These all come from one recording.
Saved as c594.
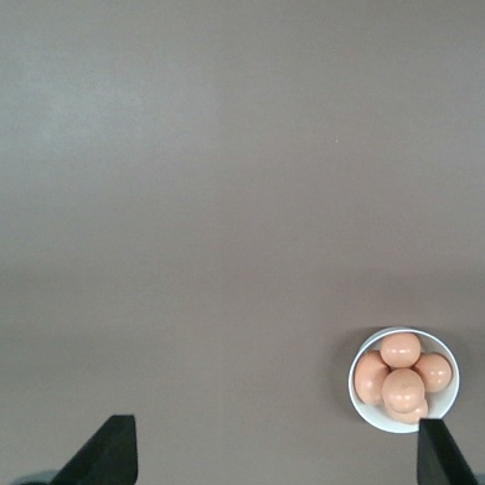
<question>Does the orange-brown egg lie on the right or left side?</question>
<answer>right</answer>
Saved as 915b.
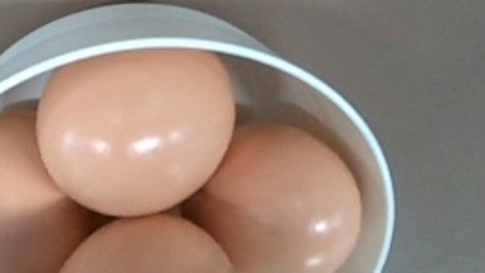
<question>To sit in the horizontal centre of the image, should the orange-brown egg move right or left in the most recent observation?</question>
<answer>right</answer>
